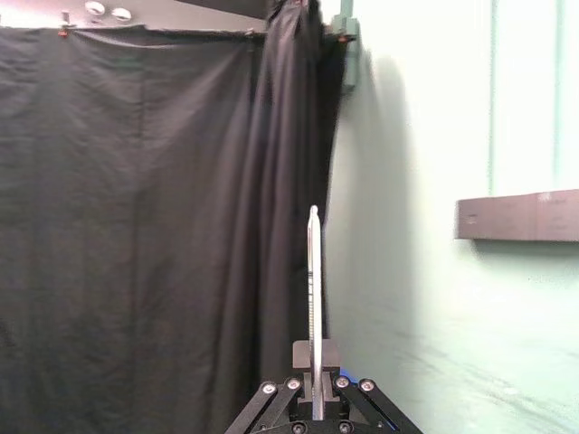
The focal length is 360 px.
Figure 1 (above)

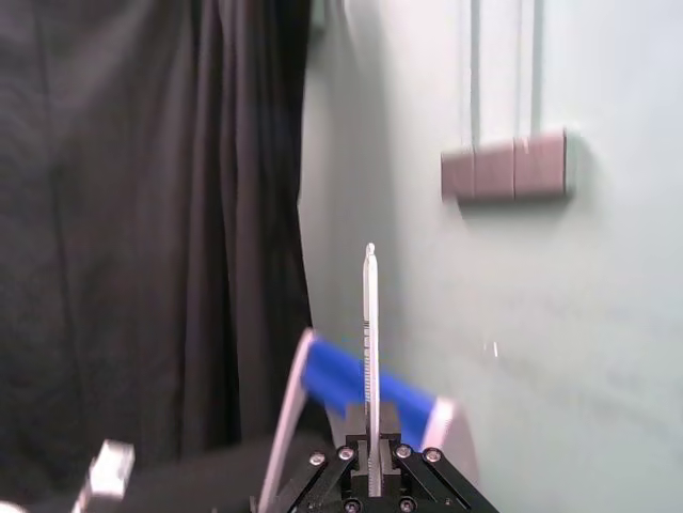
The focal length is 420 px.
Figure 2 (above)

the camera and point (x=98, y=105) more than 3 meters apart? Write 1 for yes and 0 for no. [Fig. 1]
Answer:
0
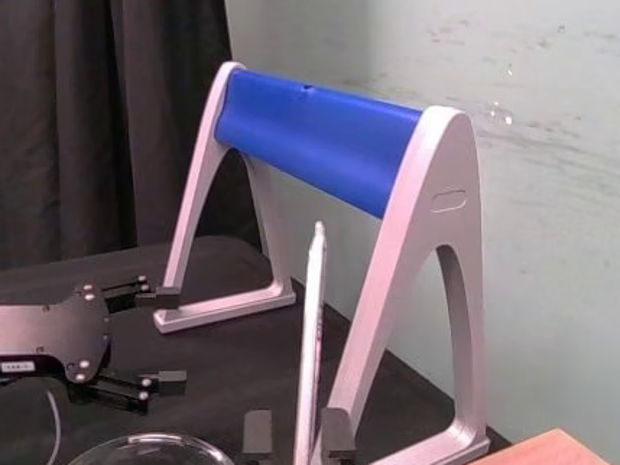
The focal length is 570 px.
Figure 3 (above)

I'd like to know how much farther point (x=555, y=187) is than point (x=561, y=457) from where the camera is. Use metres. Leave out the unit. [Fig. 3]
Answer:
0.311
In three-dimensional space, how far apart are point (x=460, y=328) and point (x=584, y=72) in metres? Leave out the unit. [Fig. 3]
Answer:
0.391
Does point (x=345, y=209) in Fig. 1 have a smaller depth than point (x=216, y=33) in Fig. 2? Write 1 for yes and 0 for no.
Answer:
0
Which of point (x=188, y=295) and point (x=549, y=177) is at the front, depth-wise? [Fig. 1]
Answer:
point (x=549, y=177)
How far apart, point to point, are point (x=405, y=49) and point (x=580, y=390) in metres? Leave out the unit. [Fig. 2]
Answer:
0.787
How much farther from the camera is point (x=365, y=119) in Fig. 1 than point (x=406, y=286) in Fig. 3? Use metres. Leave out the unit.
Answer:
0.874
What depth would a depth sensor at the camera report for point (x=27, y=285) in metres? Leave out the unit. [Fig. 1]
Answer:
1.192
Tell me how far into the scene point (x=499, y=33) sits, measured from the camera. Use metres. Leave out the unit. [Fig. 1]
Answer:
0.729
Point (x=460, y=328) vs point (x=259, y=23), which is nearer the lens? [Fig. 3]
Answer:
point (x=460, y=328)
